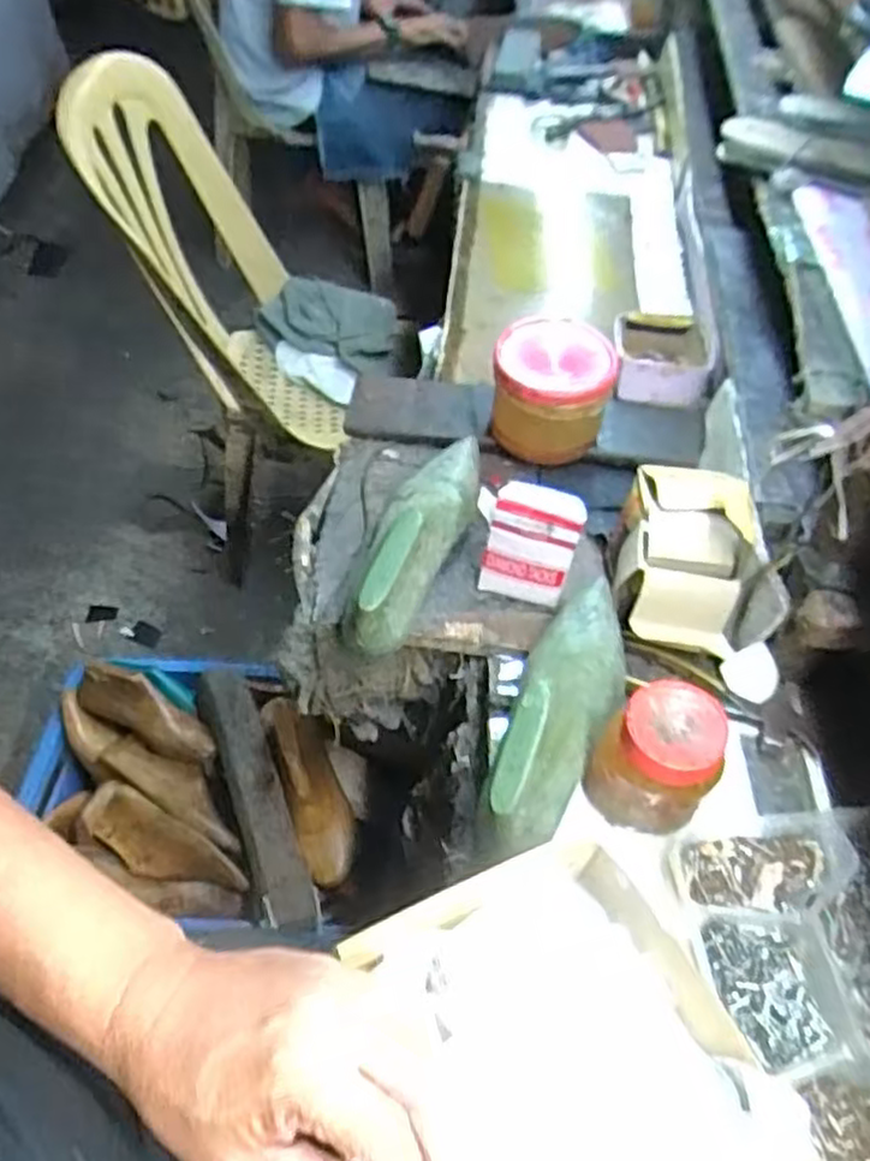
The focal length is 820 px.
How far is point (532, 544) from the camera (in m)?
0.686
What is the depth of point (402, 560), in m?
0.697
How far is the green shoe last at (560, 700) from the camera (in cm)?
61.6
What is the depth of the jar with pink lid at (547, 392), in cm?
82.5
